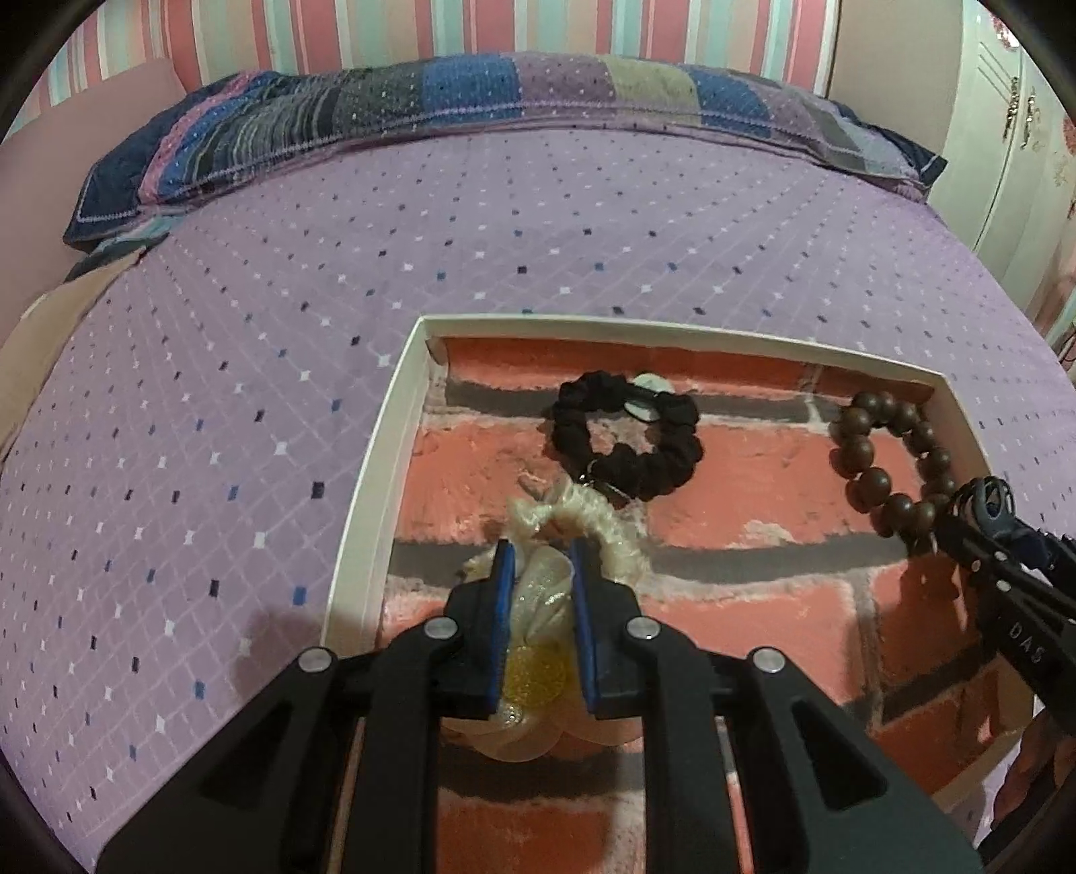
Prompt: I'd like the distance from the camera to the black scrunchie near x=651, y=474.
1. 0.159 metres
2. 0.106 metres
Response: 1

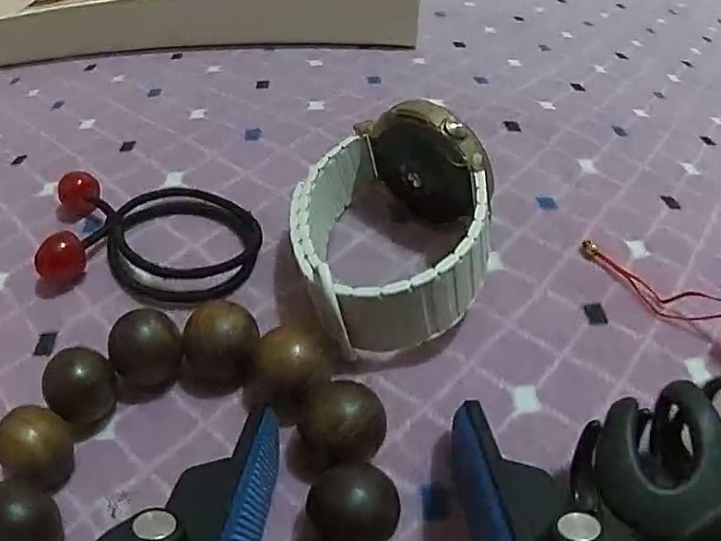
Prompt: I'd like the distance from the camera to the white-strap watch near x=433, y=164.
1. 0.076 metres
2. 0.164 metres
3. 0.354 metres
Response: 2

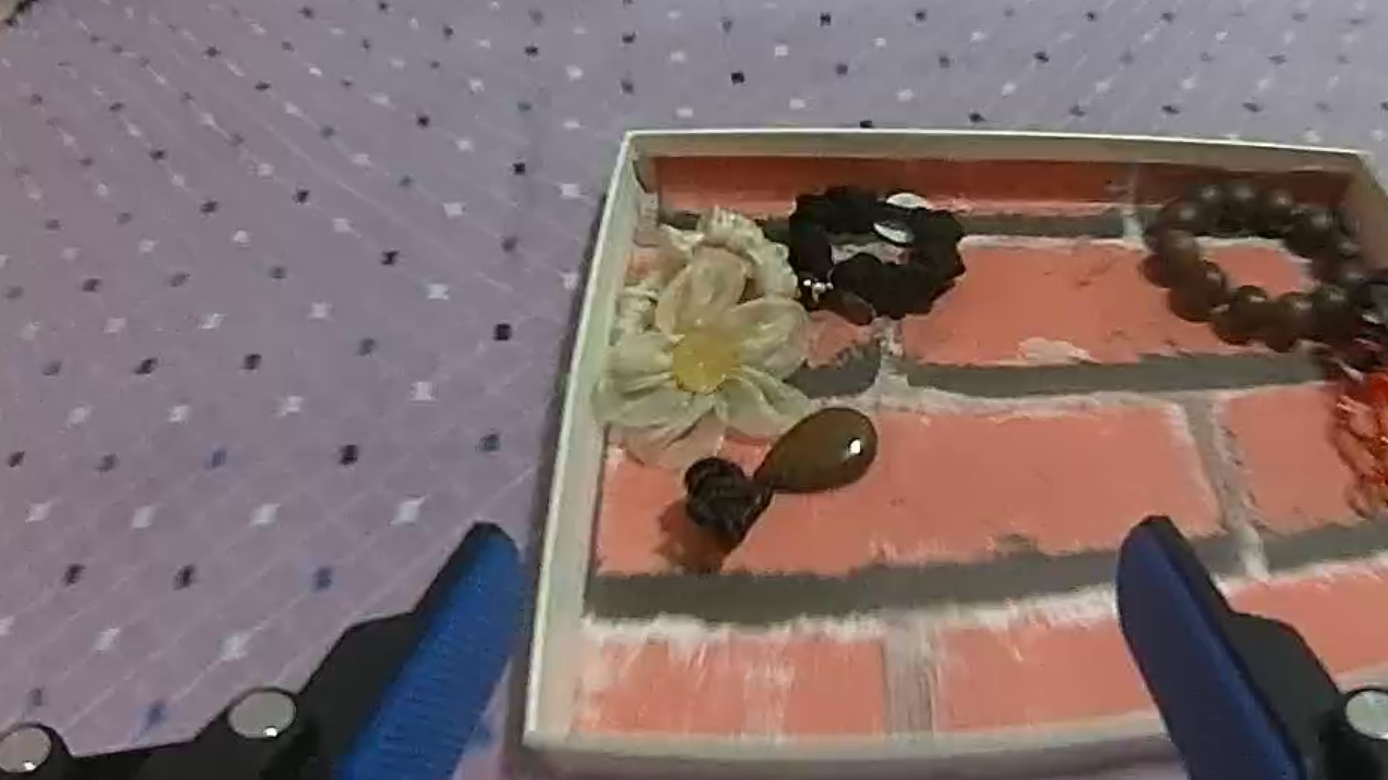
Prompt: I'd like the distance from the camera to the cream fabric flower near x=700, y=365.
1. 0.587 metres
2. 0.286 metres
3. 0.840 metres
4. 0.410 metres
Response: 2

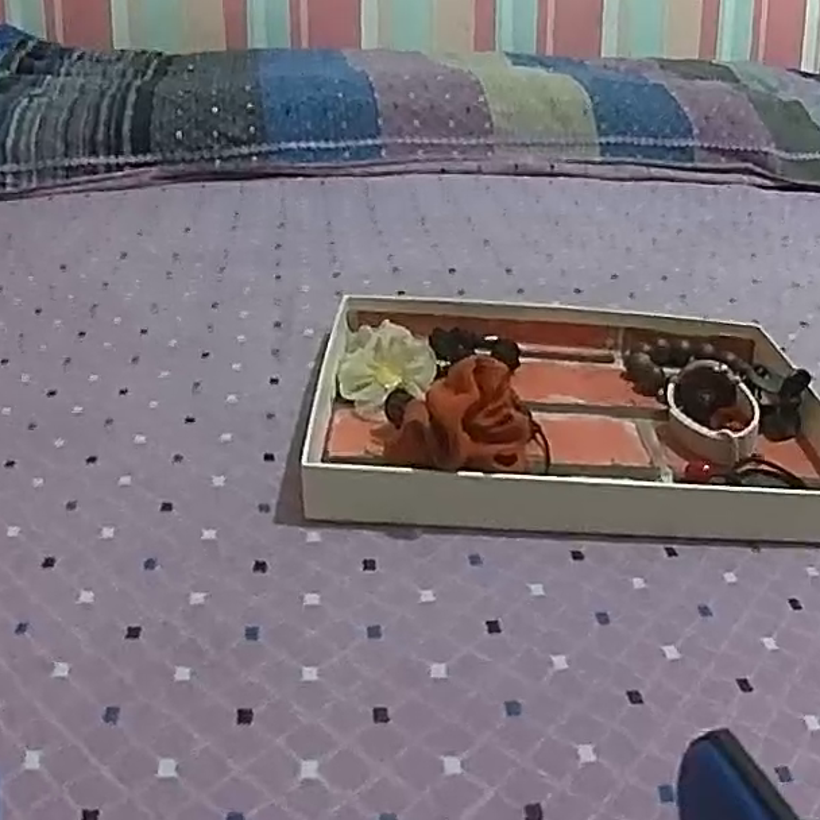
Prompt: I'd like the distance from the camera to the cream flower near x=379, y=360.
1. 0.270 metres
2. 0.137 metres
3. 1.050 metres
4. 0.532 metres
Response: 4

